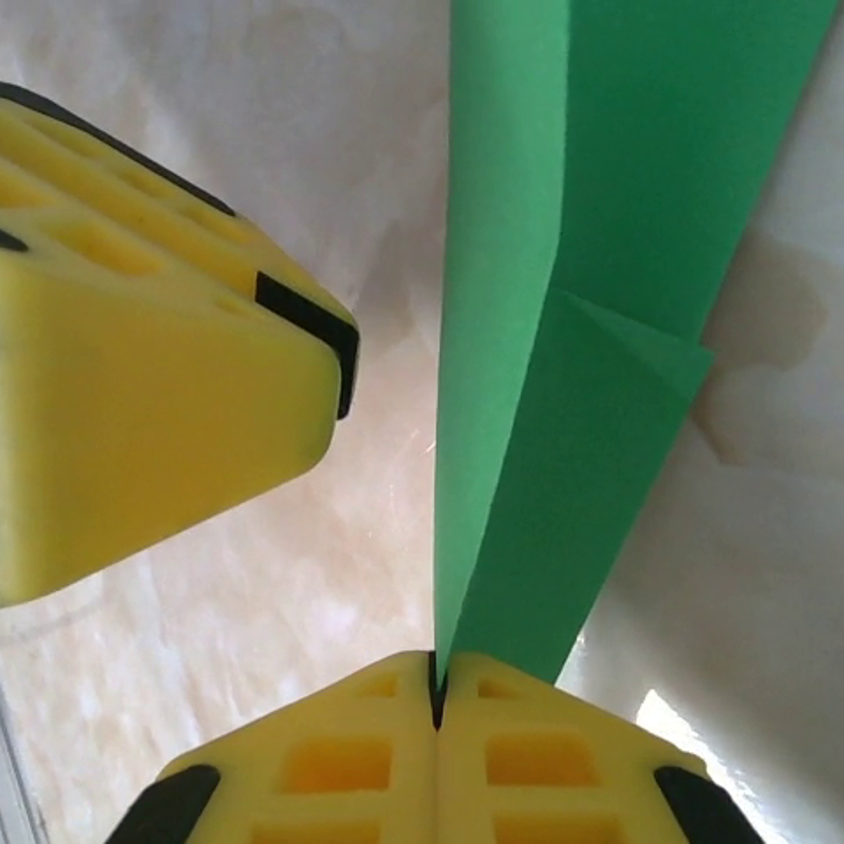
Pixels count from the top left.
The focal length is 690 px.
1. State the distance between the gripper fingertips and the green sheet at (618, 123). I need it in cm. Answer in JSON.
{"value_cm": 8.0}
